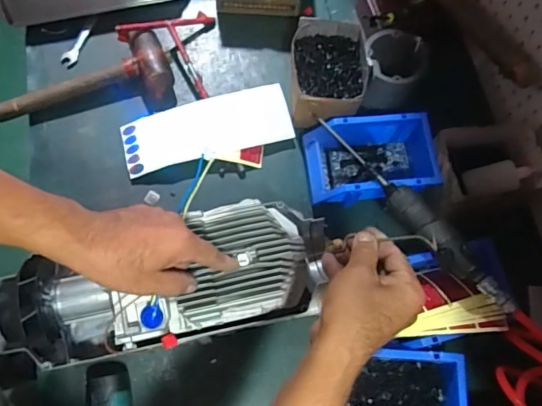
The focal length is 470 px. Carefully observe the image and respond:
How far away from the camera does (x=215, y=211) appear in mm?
520

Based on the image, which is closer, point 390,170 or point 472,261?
point 472,261

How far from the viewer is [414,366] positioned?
0.633m

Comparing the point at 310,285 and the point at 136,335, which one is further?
the point at 310,285

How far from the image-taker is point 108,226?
1.324ft

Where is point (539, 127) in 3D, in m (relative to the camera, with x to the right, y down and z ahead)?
(0.392, -0.110, 0.694)

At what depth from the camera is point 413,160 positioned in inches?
29.92

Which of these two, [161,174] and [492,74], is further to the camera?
[492,74]

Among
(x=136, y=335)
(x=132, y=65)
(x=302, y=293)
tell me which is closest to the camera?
(x=136, y=335)

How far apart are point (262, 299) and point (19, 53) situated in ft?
5.143

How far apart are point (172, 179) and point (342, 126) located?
26.5 cm

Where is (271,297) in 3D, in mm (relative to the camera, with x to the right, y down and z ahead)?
(1, 101, 503)

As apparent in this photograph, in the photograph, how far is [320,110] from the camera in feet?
2.302

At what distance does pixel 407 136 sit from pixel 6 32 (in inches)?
59.89

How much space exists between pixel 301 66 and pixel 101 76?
313 millimetres

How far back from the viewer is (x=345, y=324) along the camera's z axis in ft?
1.244

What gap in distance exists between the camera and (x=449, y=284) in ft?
2.166

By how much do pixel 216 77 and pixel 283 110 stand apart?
0.429 feet

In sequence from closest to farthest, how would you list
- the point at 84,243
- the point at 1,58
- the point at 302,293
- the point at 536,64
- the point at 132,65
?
the point at 84,243 → the point at 302,293 → the point at 536,64 → the point at 132,65 → the point at 1,58

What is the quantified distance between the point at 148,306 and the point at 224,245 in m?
0.100

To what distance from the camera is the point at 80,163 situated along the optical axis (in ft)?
2.343

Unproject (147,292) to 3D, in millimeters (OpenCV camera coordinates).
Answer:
(-113, 82, 431)

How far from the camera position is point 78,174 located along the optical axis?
2.318 ft
